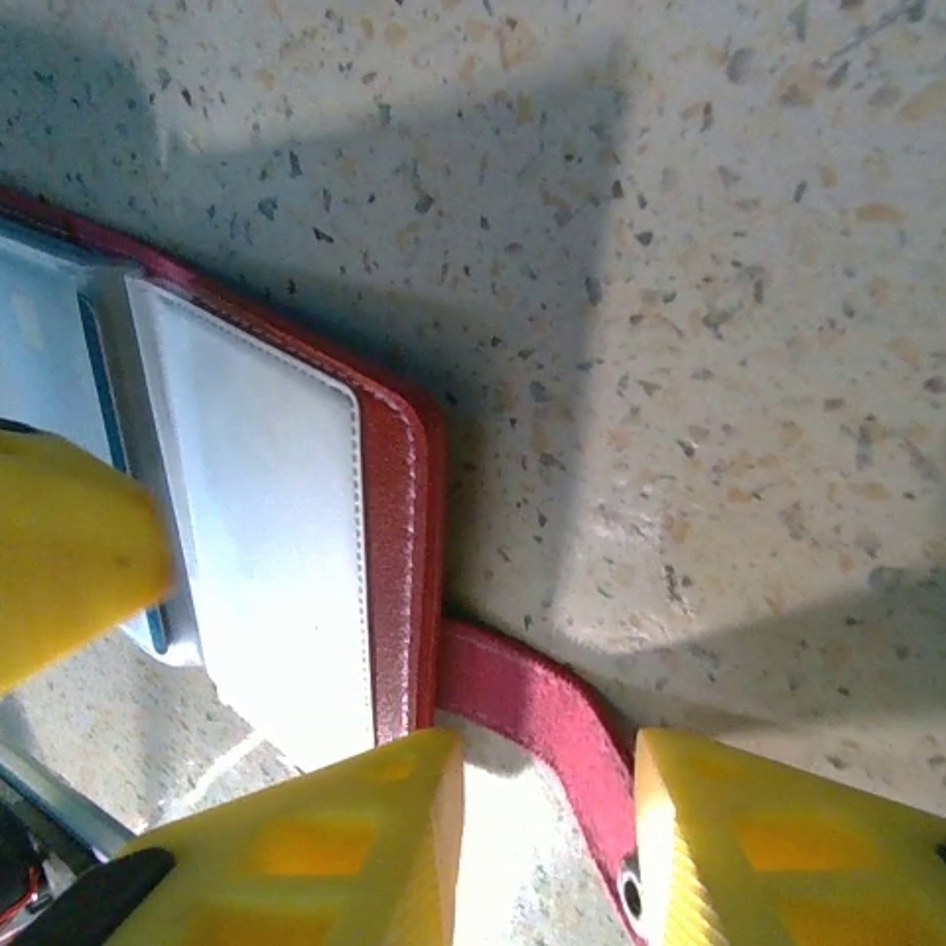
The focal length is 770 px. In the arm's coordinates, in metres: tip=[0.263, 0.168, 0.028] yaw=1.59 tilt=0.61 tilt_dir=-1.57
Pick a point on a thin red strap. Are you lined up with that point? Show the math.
Thin red strap: pixel (539, 714)
Where the gripper would land if lowered vertically: (632, 674)
Error right in the image ≈ -0.014 m
Error up in the image ≈ -0.014 m
Image right, in the arm's axes = (cos(yaw), sin(yaw)) = (cos(1.59), sin(1.59)) = (-0.019, 1.000)
Image up, in the arm's axes = (-sin(yaw), cos(yaw)) = (-1.000, -0.019)
Move = error right × image right + error up × image up = -0.014 × (-0.019, 1.000) + (-0.014) × (-1.000, -0.019) = (0.014, -0.014) m
Target = tip + move = (0.263, 0.168) + (0.014, -0.014) = (0.277, 0.154) m
Length of the move = √(0.014² + (-0.014)²) = 0.01980 m
Lined up (within 0.02 m)? 0.01980 < 0.02, so yes
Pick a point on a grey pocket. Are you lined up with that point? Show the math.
Grey pocket: pixel (278, 552)
Where the gripper would land if lowered vertically: (632, 674)
Error right in the image ≈ -0.062 m
Error up in the image ≈ 0.004 m
Image right, in the arm's axes = (cos(yaw), sin(yaw)) = (cos(1.59), sin(1.59)) = (-0.019, 1.000)
Image up, in the arm's axes = (-sin(yaw), cos(yaw)) = (-1.000, -0.019)
Move = error right × image right + error up × image up = -0.062 × (-0.019, 1.000) + 0.004 × (-1.000, -0.019) = (-0.003, -0.062) m
Target = tip + move = (0.263, 0.168) + (-0.003, -0.062) = (0.260, 0.106) m
Length of the move = √((-0.003)² + (-0.062)²) = 0.062 m
Lined up (within 0.02 m)? 0.062 ≥ 0.02, so no
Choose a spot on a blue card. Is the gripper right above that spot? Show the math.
Blue card: pixel (18, 326)
Where the gripper would land if lowered vertically: (632, 674)
Error right in the image ≈ -0.132 m
Error up in the image ≈ 0.035 m
Image right, in the arm's axes = (cos(yaw), sin(yaw)) = (cos(1.59), sin(1.59)) = (-0.019, 1.000)
Image up, in the arm's axes = (-sin(yaw), cos(yaw)) = (-1.000, -0.019)
Move = error right × image right + error up × image up = -0.132 × (-0.019, 1.000) + 0.035 × (-1.000, -0.019) = (-0.032, -0.133) m
Target = tip + move = (0.263, 0.168) + (-0.032, -0.133) = (0.231, 0.035) m
Length of the move = √((-0.032)² + (-0.133)²) = 0.137 m
Lined up (within 0.02 m)? 0.137 ≥ 0.02, so no
